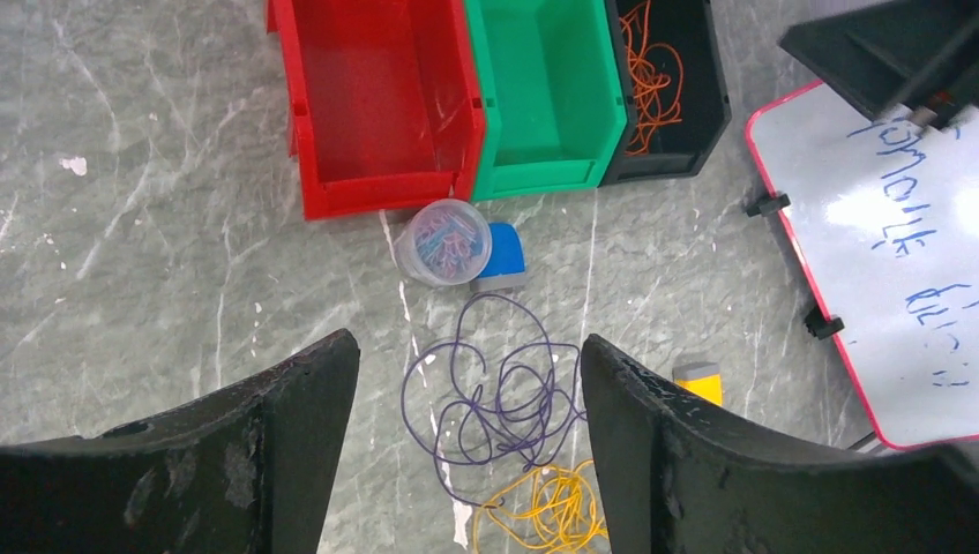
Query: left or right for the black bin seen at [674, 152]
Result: Right
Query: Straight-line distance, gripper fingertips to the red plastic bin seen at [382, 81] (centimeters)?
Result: Approx. 30 cm
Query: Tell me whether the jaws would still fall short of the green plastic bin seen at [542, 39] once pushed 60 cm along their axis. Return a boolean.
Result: False
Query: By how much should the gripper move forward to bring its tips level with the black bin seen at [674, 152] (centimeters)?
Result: Approx. 32 cm
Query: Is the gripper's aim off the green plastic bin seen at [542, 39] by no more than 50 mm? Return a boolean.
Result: False
